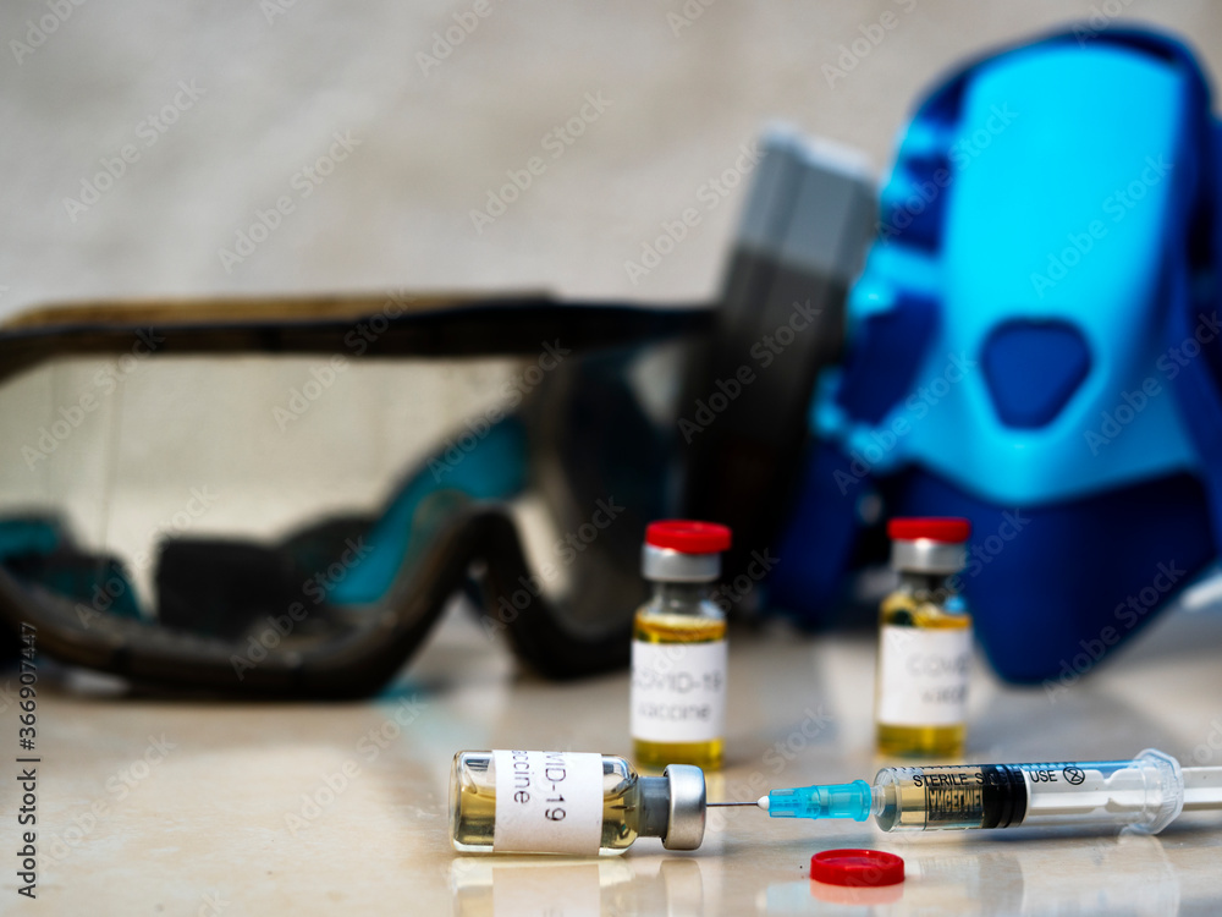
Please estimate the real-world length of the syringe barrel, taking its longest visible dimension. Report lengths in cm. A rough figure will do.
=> 5 cm
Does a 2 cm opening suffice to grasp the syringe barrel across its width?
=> yes
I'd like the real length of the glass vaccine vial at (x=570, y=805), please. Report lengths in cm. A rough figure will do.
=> 4 cm
